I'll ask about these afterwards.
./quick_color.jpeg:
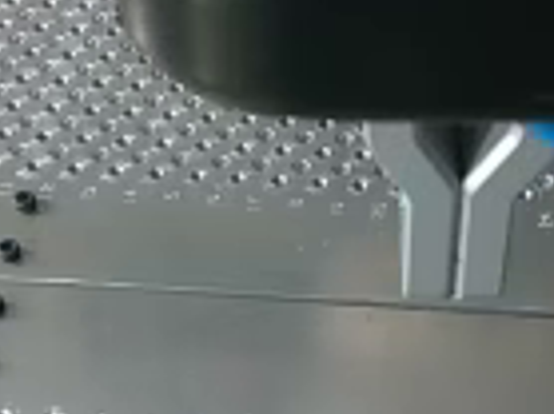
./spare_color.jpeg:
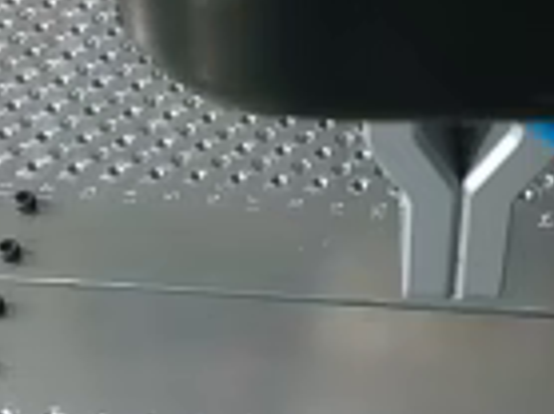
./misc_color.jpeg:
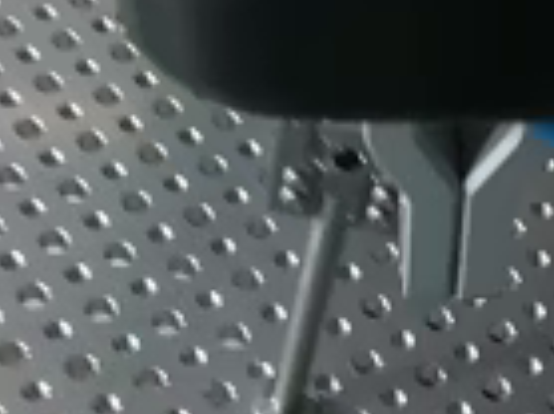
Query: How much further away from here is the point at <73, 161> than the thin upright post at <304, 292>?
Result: 0.100 m
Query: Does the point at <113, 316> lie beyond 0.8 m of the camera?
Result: no
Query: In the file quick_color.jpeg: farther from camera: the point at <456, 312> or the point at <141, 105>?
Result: the point at <141, 105>
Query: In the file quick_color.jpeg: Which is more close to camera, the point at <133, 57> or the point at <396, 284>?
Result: the point at <396, 284>
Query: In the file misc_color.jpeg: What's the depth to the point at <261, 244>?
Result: 0.380 m
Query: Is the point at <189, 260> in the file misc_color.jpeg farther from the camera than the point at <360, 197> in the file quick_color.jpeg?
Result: no
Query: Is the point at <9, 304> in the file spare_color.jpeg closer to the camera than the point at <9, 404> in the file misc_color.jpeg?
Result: no
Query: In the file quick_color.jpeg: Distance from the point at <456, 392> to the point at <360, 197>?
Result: 0.116 m
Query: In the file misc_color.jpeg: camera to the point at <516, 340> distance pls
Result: 0.368 m
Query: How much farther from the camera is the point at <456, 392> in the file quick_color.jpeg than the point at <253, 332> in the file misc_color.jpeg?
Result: 0.147 m
